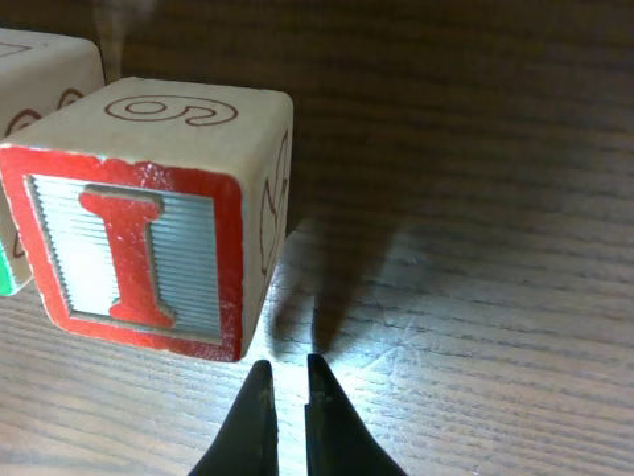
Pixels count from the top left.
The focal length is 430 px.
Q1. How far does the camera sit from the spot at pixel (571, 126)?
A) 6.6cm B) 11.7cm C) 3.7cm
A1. A

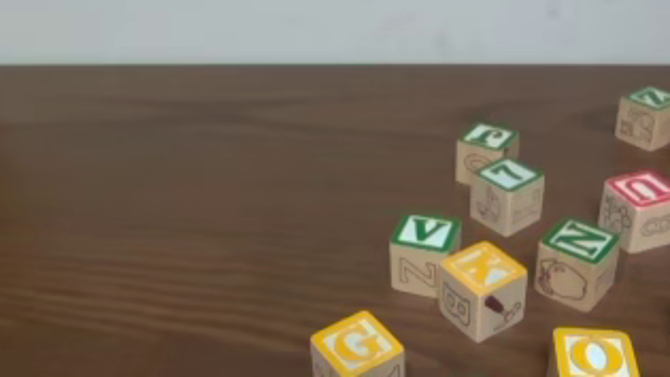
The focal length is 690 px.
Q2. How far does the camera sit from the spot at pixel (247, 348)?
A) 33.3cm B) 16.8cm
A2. A

